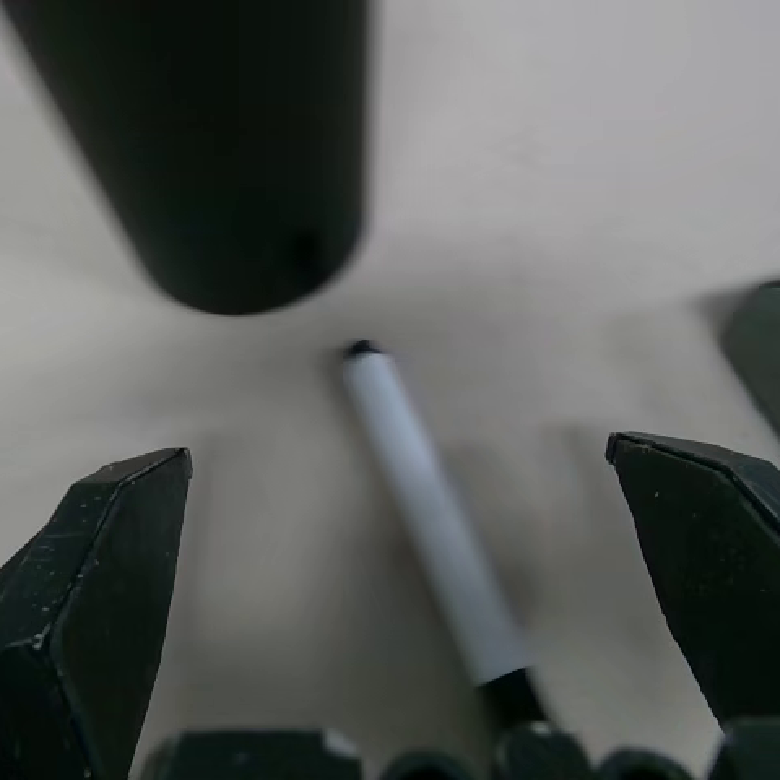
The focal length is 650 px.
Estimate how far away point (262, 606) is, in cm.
10.5
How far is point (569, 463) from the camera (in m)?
0.117
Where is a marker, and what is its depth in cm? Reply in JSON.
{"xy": [489, 637], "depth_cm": 9.8}
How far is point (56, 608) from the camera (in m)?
0.060
